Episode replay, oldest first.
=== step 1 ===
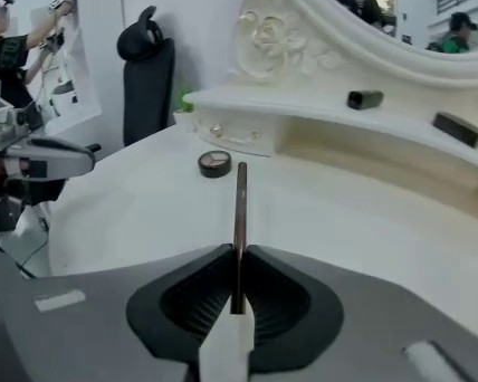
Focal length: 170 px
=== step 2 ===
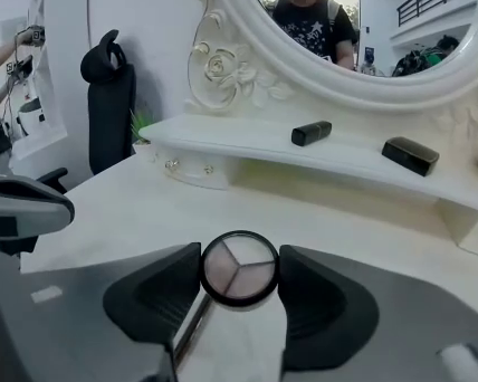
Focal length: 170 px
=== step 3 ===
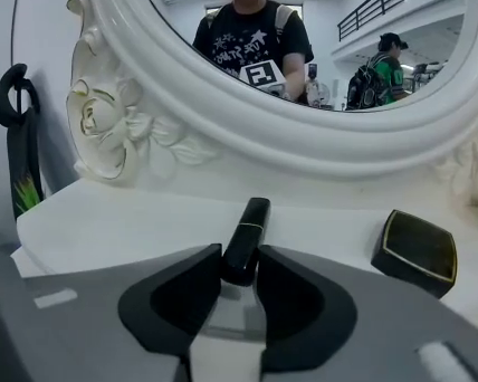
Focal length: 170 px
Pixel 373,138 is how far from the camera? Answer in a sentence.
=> The estimated depth of pixel 373,138 from the camera is 0.103 m.
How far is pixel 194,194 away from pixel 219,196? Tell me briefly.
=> From pixel 194,194 to pixel 219,196 it is 0.028 m.
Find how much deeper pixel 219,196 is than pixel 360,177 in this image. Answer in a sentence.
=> Seen from the camera, pixel 219,196 lies further off than pixel 360,177 by about 0.047 m.
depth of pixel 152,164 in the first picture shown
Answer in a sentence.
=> Relative to the camera, pixel 152,164 in the first picture shown sits at a depth of 0.270 m.
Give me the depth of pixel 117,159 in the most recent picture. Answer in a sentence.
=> From where the picture was taken, pixel 117,159 in the most recent picture is about 0.180 m away.
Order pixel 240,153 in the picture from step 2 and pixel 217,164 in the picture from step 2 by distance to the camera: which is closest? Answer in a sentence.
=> Looking at pixel 240,153 in the picture from step 2 and pixel 217,164 in the picture from step 2, what sits nearer the lens is pixel 240,153 in the picture from step 2.
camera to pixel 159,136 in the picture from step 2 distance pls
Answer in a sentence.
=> Along the camera's viewing axis, pixel 159,136 in the picture from step 2 is 0.243 m out.
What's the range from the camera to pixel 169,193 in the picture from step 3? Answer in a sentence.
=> In camera coordinates, pixel 169,193 in the picture from step 3 has a depth of 0.190 m.
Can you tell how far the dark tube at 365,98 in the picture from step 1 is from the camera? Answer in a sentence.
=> Relative to the camera, the dark tube at 365,98 in the picture from step 1 sits at a depth of 0.151 m.
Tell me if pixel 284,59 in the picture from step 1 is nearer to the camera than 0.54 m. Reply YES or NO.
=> YES
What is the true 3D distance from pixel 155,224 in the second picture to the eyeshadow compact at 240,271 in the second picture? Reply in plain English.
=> Straight-line distance, pixel 155,224 in the second picture to the eyeshadow compact at 240,271 in the second picture: 0.168 m.
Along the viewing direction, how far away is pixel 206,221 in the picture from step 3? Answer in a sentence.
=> Looking through the camera, pixel 206,221 in the picture from step 3 is about 0.159 m away.
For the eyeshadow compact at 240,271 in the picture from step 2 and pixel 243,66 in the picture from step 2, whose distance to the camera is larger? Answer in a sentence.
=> As for the eyeshadow compact at 240,271 in the picture from step 2 and pixel 243,66 in the picture from step 2, the farther away is pixel 243,66 in the picture from step 2.
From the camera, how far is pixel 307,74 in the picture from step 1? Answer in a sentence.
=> Pixel 307,74 in the picture from step 1 appears at a camera distance of 0.233 m.
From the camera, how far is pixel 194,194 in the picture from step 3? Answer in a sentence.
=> The depth of pixel 194,194 in the picture from step 3 is 0.184 m.
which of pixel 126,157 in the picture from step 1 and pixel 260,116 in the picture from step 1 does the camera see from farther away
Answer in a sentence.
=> Of the pair pixel 126,157 in the picture from step 1 and pixel 260,116 in the picture from step 1, the one farther out is pixel 126,157 in the picture from step 1.
